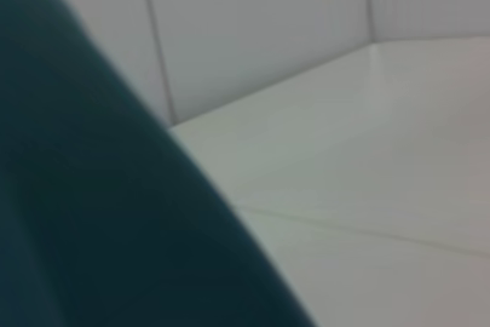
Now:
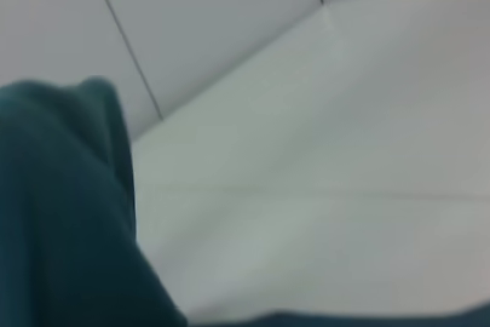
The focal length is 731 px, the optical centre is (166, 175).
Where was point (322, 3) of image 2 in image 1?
[372, 40]
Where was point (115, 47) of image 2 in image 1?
[141, 29]
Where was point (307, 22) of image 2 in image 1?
[358, 59]
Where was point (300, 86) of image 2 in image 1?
[359, 118]
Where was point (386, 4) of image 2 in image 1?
[459, 55]
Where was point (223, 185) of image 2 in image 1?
[262, 209]
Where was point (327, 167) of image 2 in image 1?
[417, 212]
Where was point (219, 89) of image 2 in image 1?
[250, 106]
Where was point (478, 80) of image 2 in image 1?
out of view
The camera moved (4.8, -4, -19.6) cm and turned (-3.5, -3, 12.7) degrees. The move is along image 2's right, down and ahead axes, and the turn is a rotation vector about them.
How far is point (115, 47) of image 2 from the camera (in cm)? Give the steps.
Same point in image 1: (141, 29)
Lens distortion: small
Corrected for the turn = (141, 29) rotated by (3.5, 3, -12.7) degrees = (142, -12)
Parallax in y = -12 - 47 = -59 px
Pixels from centre = -12 - 175 = -187 px
Depth = (focal length · move down - pixels from centre · move ahead) / parallax = (731 · (-4) - (-187) · (-19.6)) / (-59) = (-2924 - 3665.2) / (-59) = -6589.2 / (-59) = 111.7 cm
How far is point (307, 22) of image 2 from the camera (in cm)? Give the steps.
Same point in image 1: (358, 59)
Lens distortion: small
Corrected for the turn = (358, 59) rotated by (3.5, 3, -12.7) degrees = (366, -34)
Parallax in x = 366 - 307 = 59 px
Pixels from centre = 366 - 166 = 200 px
Depth = (focal length · move right - pixels from centre · move ahead) / parallax = (731 · 4.8 - 200 · (-19.6)) / 59 = (3508.8 - (-3920)) / 59 = 7428.8 / 59 = 125.9 cm
